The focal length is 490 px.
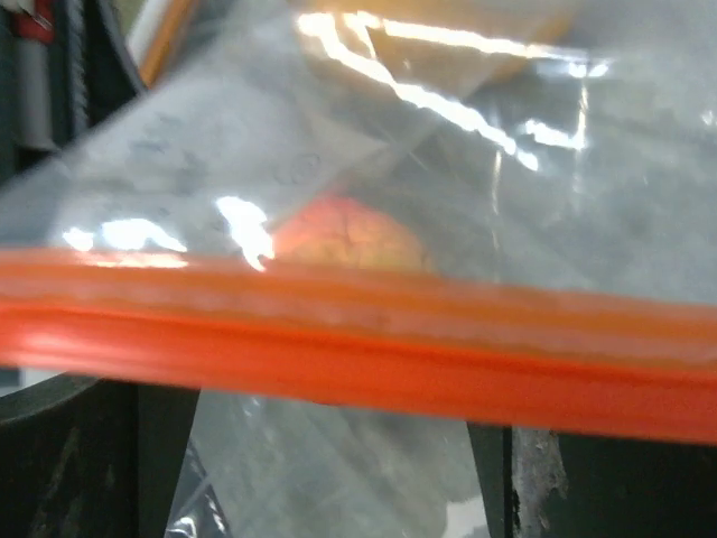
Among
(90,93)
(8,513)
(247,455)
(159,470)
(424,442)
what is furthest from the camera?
(247,455)

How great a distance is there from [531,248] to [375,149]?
0.235 ft

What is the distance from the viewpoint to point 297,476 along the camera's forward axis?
21.4 centimetres

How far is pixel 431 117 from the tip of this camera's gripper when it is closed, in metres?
0.092

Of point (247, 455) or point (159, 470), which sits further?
point (247, 455)

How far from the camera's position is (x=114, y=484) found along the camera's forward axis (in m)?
0.091

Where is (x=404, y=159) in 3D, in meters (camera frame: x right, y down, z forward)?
(0.018, -0.042, 0.190)

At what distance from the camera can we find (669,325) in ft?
0.422

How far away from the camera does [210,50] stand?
0.287 m

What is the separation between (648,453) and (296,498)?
0.187m

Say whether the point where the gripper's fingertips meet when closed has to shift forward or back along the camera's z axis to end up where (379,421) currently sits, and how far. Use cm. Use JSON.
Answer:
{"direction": "forward", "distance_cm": 4.1}

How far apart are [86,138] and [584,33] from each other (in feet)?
0.522

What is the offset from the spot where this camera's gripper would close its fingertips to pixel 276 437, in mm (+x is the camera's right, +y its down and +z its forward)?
(-29, 60, 75)

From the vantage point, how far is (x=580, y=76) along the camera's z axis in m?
0.156

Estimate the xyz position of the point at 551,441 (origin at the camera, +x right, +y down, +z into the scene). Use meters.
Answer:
(0.032, 0.028, 0.080)

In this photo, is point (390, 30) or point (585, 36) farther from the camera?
point (390, 30)

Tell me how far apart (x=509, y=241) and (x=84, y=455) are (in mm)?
135

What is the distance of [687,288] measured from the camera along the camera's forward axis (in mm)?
133

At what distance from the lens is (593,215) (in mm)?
149

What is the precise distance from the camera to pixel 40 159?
0.134m

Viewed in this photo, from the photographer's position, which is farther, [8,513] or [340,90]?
[340,90]

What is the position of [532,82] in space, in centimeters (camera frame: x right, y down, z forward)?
(5.9, -6.3, 16.5)

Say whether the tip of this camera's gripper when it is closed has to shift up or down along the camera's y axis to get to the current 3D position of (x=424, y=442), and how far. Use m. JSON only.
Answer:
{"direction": "down", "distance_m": 0.045}

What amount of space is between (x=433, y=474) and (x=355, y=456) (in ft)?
0.115

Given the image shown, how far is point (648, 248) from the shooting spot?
0.140 m

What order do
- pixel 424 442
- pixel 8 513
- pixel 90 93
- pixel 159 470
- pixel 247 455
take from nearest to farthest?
pixel 8 513 → pixel 159 470 → pixel 90 93 → pixel 424 442 → pixel 247 455

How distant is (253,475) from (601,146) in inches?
7.96
